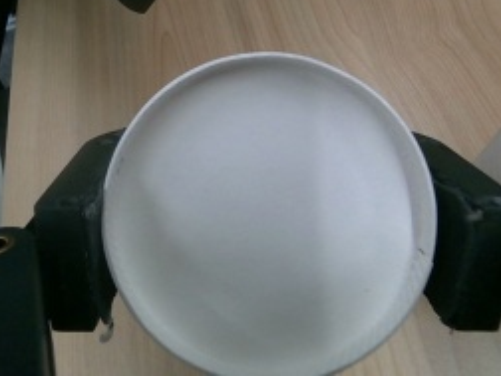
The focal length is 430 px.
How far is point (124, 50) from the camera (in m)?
0.326
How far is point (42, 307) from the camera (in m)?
0.056
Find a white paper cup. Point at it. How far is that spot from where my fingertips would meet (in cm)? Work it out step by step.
Where the fingertips would meet: pixel (258, 162), depth ≈ 11.2 cm
White paper cup: pixel (269, 229), depth ≈ 7.9 cm
Forward = object depth - fingertip depth = 7.9 - 11.2 = -3.3 cm
Right of the fingertips ≈ -0.1 cm
Down from the fingertips ≈ 1.0 cm
Total distance = √(forward² + right² + down²) = √((-3.3)² + (-0.1)² + 1.0²) = 3.4 cm
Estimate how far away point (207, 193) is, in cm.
8.0
